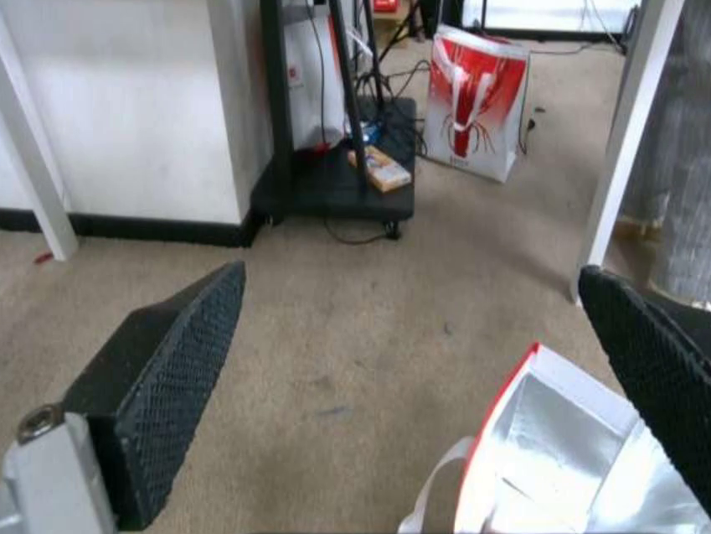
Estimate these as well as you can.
How far does the camera sit from the spot at (399, 130) (centimetres)?
Answer: about 129.9 cm
Estimate the distance between the camera and the spot at (198, 335). I need it in centimetres.
Answer: about 9.1 cm
If I drew a straight line from the spot at (198, 335) to the spot at (399, 130), how long would it be (centimetres)?
Answer: about 126.8 cm
Of the two, the spot at (162, 198) and the spot at (537, 88), which one is farther back?
Answer: the spot at (537, 88)
Is distance camera to the spot at (28, 169) smaller than 70 cm?
Answer: no
Give me the range from the camera to the spot at (306, 84). I need it in centimetres.
Answer: about 104.5 cm
Say how far the spot at (306, 84) is from the spot at (28, 169). I need it in centimetres.
Answer: about 62.8 cm
Depth of the spot at (86, 38) from the viewer (centimetres)?
Answer: about 84.9 cm
